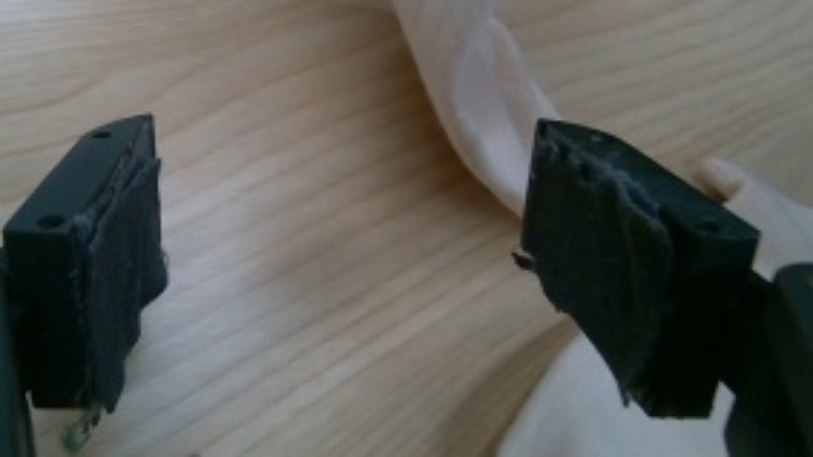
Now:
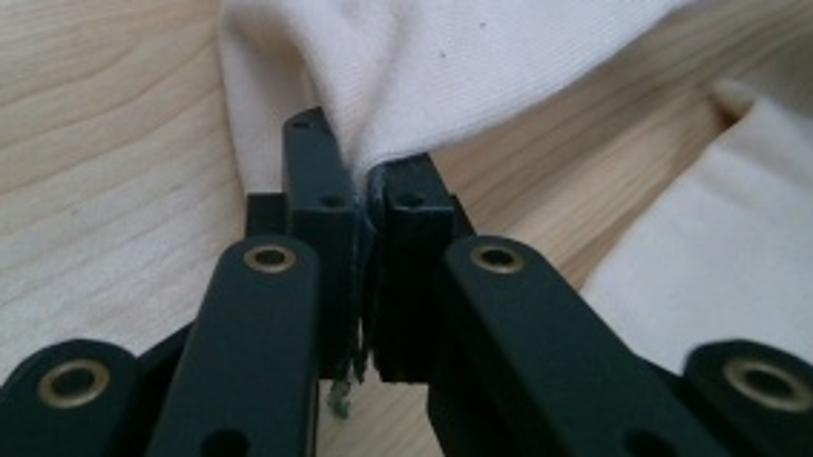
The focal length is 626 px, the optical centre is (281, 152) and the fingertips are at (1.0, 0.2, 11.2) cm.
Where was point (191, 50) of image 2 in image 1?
[159, 87]
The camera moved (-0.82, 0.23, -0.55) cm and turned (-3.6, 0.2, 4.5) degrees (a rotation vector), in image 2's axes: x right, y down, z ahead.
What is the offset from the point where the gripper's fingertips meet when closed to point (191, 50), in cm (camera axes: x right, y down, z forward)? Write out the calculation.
In image 1: (159, 87)
Lens distortion: small
Corrected for the turn = (159, 87) rotated by (3.6, -0.2, -4.5) degrees = (149, 57)
Shift in x = 149 - 191 = -42 px
Pixels from centre = 149 - 281 = -132 px
Depth = (focal length · move right - pixels from centre · move ahead) / shift = (626 · (-0.82) - (-132) · (-0.55)) / (-42) = (-513.32 - 72.6) / (-42) = -585.92 / (-42) = 14.0 cm
Right of the camera = (x - centre x) · depth / focal length = (191 - 281) · 14.0 / 626 = -2.0 cm
Down from the camera = (y - centre y) · depth / focal length = (50 - 152) · 14.0 / 626 = -2.3 cm
From the fingertips = (right, down, depth) - fingertips = (-2.0, -2.3, 14.0) - (1.0, 0.2, 11.2) = (-3.0, -2.5, 2.8) cm
Between the fingers? no
